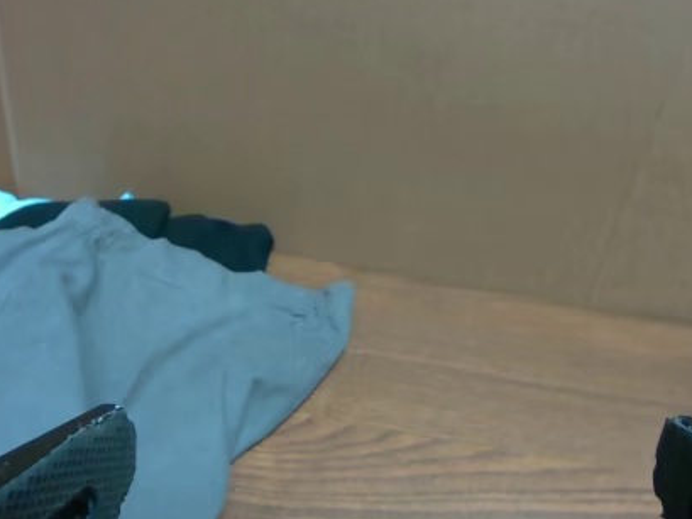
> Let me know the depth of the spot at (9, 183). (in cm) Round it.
65cm
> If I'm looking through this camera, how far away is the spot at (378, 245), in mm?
626mm
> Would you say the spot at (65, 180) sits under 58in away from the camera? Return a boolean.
true
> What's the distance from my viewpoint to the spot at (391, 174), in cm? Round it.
58cm
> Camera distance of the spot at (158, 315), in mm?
457mm
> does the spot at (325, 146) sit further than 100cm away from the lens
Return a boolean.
false
